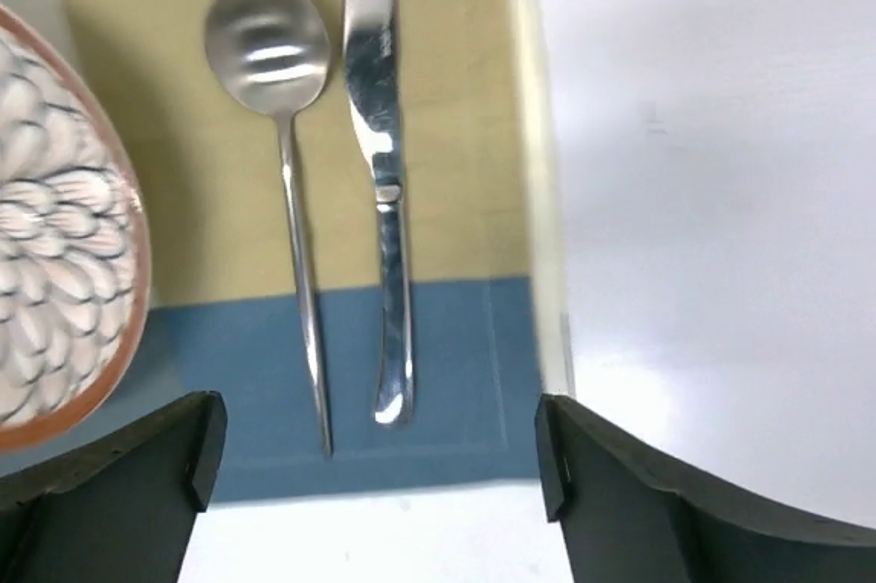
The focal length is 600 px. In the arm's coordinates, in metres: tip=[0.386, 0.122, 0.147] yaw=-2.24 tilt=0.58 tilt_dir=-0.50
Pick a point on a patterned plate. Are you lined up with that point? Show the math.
Patterned plate: pixel (26, 248)
Spot straight below the gripper: (422, 290)
Gap right in the picture ~ -0.184 m
Gap up in the picture ~ 0.018 m
Picture right, in the arm's axes = (cos(yaw), sin(yaw)) = (cos(-2.24), sin(-2.24)) = (-0.620, -0.784)
Picture up, in the arm's axes = (-sin(yaw), cos(yaw)) = (0.784, -0.620)
Move = gap right * picture right + gap up * picture up = -0.184 * (-0.620, -0.784) + 0.018 * (0.784, -0.620) = (0.128, 0.133) m
New position = tip + move = (0.386, 0.122) + (0.128, 0.133) = (0.514, 0.255) m
Distance to move = sqrt(0.128**2 + 0.133**2) = 0.185 m
Lined up (within 0.02 m)? 0.185 >= 0.02, so no
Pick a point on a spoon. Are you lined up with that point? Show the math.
Spoon: pixel (267, 41)
Spot straight below the gripper: (422, 290)
Gap right in the picture ~ -0.062 m
Gap up in the picture ~ 0.103 m
Picture right, in the arm's axes = (cos(yaw), sin(yaw)) = (cos(-2.24), sin(-2.24)) = (-0.620, -0.784)
Picture up, in the arm's axes = (-sin(yaw), cos(yaw)) = (0.784, -0.620)
Move = gap right * picture right + gap up * picture up = -0.062 * (-0.620, -0.784) + 0.103 * (0.784, -0.620) = (0.119, -0.015) m
New position = tip + move = (0.386, 0.122) + (0.119, -0.015) = (0.505, 0.107) m
Distance to move = sqrt(0.119**2 + (-0.015)**2) = 0.120 m
Lined up (within 0.02 m)? 0.120 >= 0.02, so no
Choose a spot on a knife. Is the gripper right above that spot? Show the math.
Knife: pixel (379, 57)
Spot straight below the gripper: (422, 290)
Gap right in the picture ~ -0.018 m
Gap up in the picture ~ 0.097 m
Picture right, in the arm's axes = (cos(yaw), sin(yaw)) = (cos(-2.24), sin(-2.24)) = (-0.620, -0.784)
Picture up, in the arm's axes = (-sin(yaw), cos(yaw)) = (0.784, -0.620)
Move = gap right * picture right + gap up * picture up = -0.018 * (-0.620, -0.784) + 0.097 * (0.784, -0.620) = (0.087, -0.046) m
New position = tip + move = (0.386, 0.122) + (0.087, -0.046) = (0.473, 0.076) m
Distance to move = sqrt(0.087**2 + (-0.046)**2) = 0.098 m
Lined up (within 0.02 m)? 0.098 >= 0.02, so no
